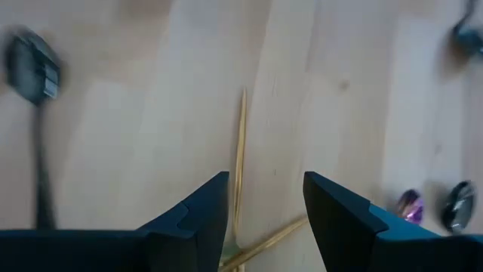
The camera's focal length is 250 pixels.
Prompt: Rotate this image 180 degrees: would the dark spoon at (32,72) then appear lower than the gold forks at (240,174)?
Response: Yes

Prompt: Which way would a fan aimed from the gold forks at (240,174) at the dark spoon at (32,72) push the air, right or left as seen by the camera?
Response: Left

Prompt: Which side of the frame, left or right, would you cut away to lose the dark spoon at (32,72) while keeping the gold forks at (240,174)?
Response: Left

